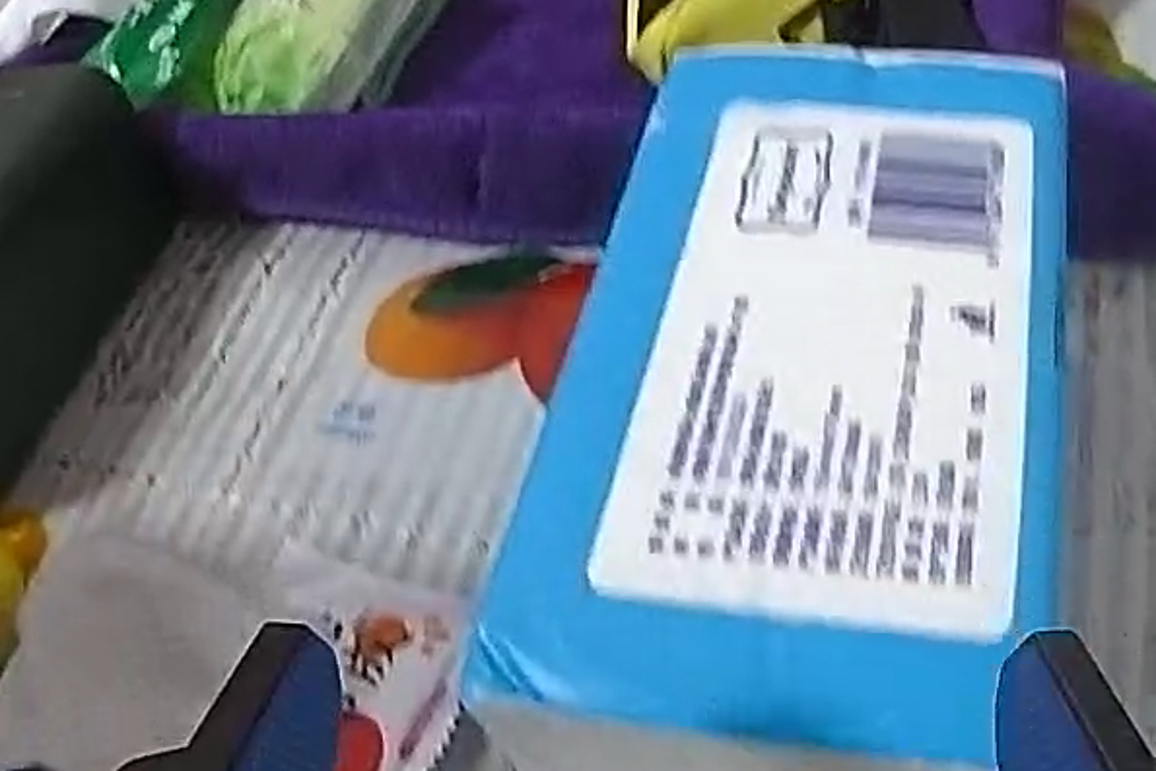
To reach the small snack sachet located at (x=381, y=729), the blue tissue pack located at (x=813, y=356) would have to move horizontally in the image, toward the left.
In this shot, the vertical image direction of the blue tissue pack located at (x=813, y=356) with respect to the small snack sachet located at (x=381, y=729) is up.
